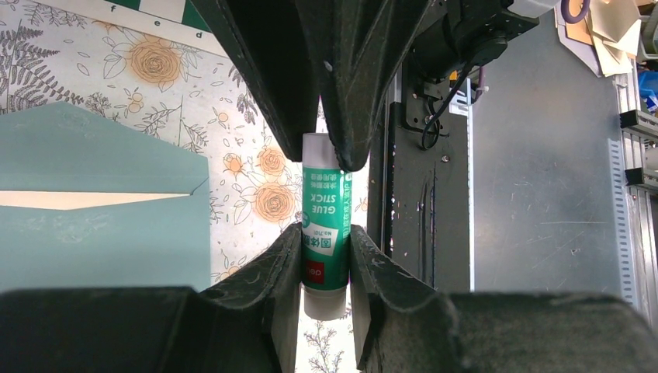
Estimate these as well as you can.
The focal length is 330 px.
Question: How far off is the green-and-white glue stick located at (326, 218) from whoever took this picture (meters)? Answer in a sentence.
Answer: From the lens, the green-and-white glue stick located at (326, 218) is about 0.125m away.

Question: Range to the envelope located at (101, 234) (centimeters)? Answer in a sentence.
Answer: The envelope located at (101, 234) is at a depth of 27.5cm.

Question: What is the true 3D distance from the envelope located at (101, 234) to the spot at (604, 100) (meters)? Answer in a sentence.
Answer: The distance separating the envelope located at (101, 234) and the spot at (604, 100) is roughly 0.806m.

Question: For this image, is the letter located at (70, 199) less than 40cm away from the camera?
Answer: Yes

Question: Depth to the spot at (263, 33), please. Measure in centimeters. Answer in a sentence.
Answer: The camera sees the spot at (263, 33) at a depth of 10.2cm.

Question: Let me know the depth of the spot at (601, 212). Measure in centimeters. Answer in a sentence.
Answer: Seen from the camera, the spot at (601, 212) lies at a depth of 56.4cm.

